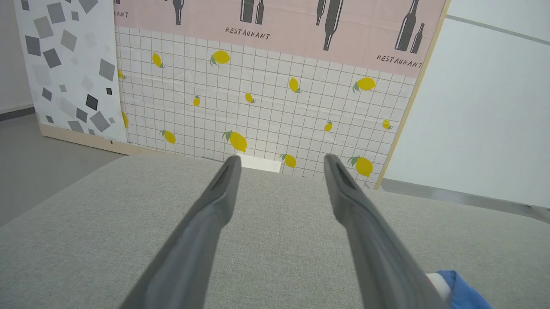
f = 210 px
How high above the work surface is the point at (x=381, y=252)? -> about 7.1 inches
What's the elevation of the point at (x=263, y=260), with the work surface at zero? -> about 0.0 inches
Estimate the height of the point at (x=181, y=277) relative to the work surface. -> about 6.5 inches
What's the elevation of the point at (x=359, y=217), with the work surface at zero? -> about 7.1 inches
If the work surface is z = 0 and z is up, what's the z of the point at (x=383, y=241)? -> about 7.1 inches
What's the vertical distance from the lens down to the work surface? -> about 8.8 inches
